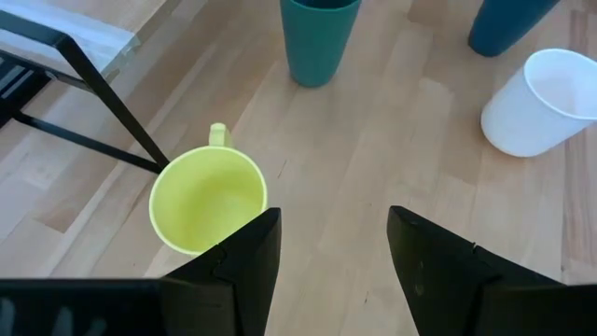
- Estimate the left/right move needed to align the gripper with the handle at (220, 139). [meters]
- Should be 0.079 m to the left.
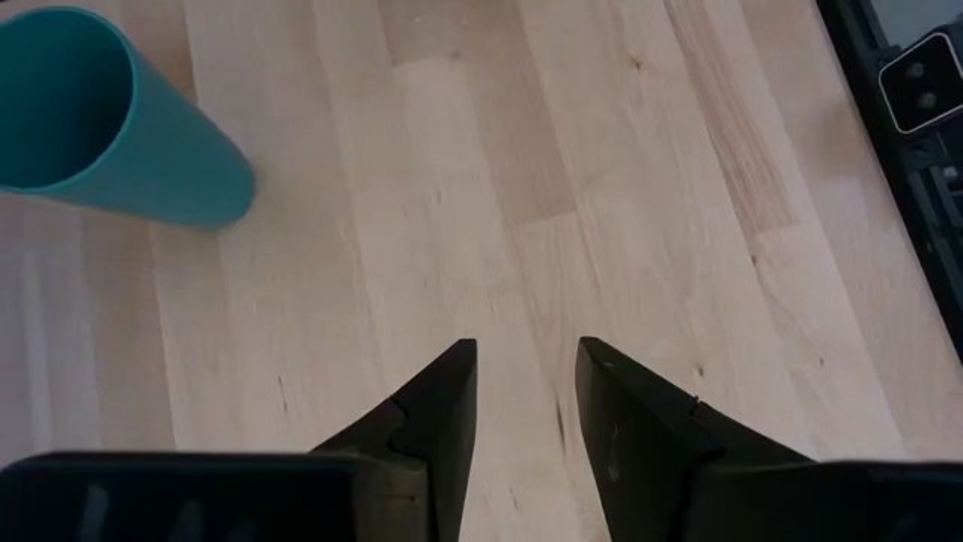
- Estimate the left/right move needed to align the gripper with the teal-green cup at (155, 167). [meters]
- Should be 0.166 m to the left.
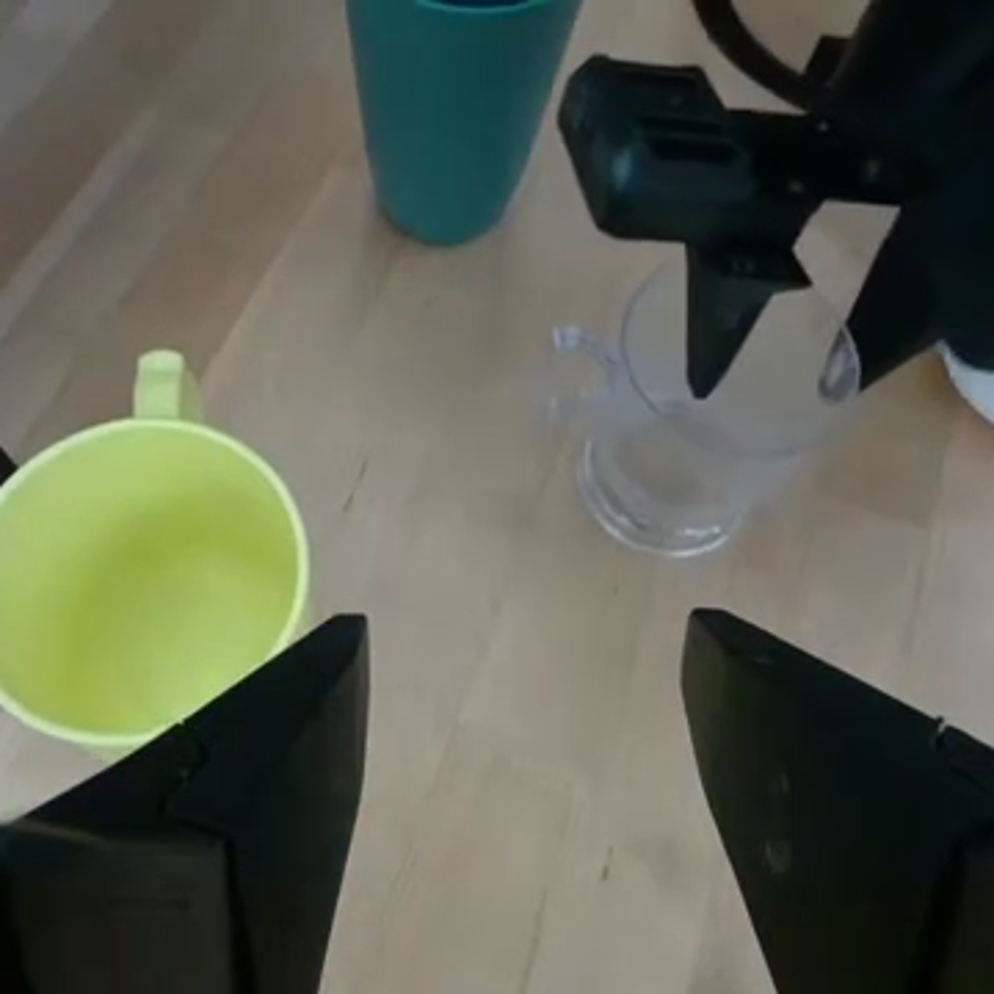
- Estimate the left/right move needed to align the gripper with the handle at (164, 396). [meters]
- Should be 0.086 m to the left.
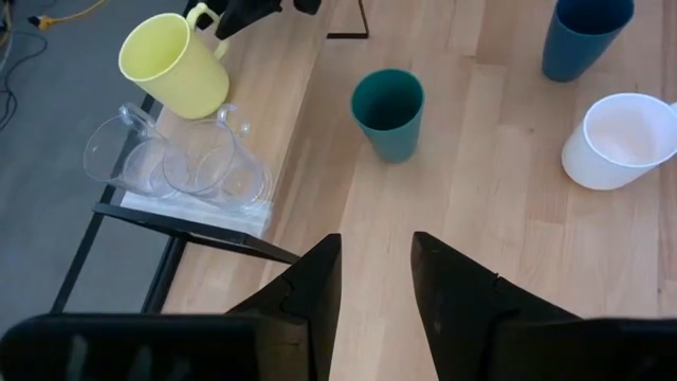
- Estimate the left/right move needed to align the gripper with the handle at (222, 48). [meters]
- Should be 0.161 m to the left.
